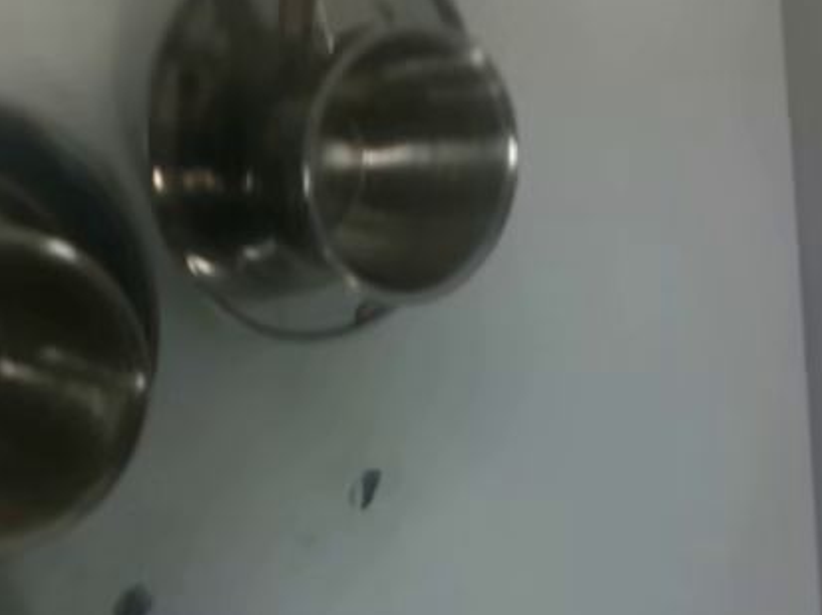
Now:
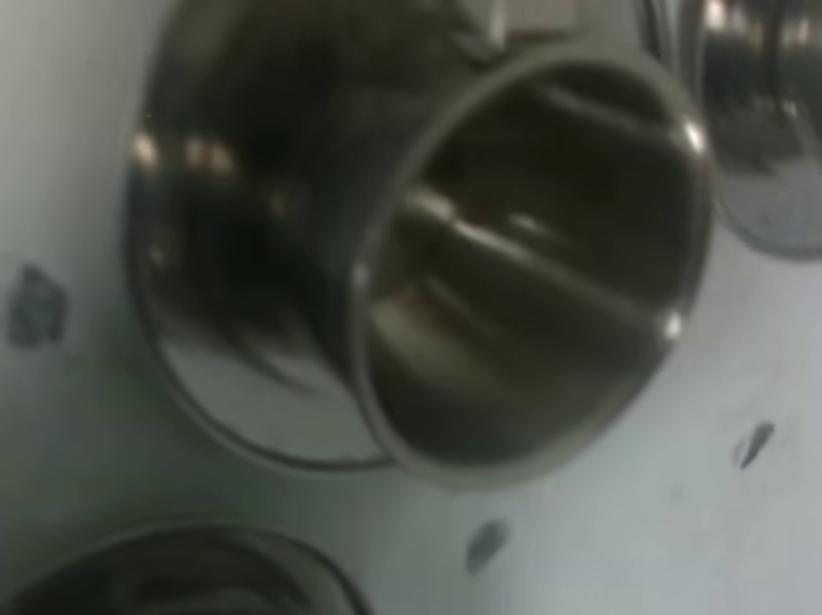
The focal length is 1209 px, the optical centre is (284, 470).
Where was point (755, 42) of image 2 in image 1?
[220, 192]
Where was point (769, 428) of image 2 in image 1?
[376, 474]
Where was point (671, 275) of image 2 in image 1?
[121, 373]
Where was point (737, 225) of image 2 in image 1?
[265, 321]
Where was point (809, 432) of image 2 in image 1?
[414, 469]
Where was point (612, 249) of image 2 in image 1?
[83, 362]
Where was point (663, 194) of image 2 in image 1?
[95, 317]
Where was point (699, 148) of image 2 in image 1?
[99, 282]
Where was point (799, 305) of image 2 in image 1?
[357, 371]
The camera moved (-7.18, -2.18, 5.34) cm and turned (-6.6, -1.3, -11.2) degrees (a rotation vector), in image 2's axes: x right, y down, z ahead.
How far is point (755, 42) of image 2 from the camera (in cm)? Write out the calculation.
Match in image 1: (220, 192)
Lens distortion: small
With the camera's turn undone = (220, 192) rotated by (6.6, 1.3, 11.2) degrees = (317, 37)
Parallax in x = 317 - 755 = -438 px
Pixels from centre = 317 - 284 = 33 px
Depth = (focal length × move right - pixels from centre × move ahead) / parallax = (1209 × (-7.18) - 33 × 5.34) / (-438) = (-8680.62 - 176.22) / (-438) = -8856.84 / (-438) = 20.2 cm
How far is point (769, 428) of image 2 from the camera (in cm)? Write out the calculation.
Match in image 1: (376, 474)
Lens distortion: small
With the camera's turn undone = (376, 474) rotated by (6.6, 1.3, 11.2) degrees = (415, 356)
Parallax in x = 415 - 769 = -354 px
Pixels from centre = 415 - 284 = 131 px
Depth = (focal length × move right - pixels from centre × move ahead) / parallax = (1209 × (-7.18) - 131 × 5.34) / (-354) = (-8680.62 - 699.54) / (-354) = -9380.16 / (-354) = 26.5 cm
